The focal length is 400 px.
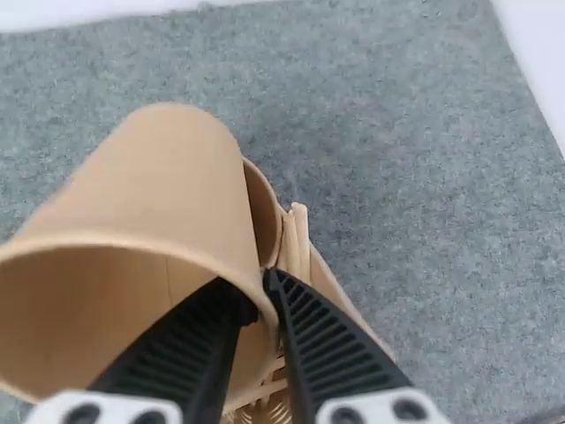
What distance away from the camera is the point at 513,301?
35.5 centimetres

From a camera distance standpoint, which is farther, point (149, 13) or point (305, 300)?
point (149, 13)

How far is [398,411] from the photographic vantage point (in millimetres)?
76

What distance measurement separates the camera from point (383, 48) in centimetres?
41.5

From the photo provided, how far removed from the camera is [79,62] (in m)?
0.361

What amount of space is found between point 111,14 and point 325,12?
0.688ft

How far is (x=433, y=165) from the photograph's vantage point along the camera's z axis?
383 mm

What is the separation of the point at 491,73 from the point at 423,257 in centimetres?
22.2

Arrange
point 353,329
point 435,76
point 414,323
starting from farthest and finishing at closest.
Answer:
point 435,76, point 414,323, point 353,329

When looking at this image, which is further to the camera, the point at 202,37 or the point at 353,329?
the point at 202,37

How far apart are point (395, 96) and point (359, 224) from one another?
0.141 meters

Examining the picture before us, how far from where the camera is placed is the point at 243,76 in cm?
38.2

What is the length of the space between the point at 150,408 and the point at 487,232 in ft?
1.195

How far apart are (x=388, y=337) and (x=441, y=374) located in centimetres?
5.2

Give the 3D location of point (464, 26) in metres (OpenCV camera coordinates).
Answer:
(0.191, -0.205, 0.440)

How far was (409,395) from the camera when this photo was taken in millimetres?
77

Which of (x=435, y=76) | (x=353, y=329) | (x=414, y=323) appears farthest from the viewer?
(x=435, y=76)

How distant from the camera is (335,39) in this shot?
40.9 cm

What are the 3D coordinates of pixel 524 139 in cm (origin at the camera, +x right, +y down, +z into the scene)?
(23.9, -7.5, 40.9)

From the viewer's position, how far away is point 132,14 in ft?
1.250

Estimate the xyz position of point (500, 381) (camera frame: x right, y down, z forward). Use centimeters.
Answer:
(17.5, 14.1, 33.4)

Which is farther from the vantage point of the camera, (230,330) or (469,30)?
(469,30)

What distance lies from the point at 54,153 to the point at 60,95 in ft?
0.180
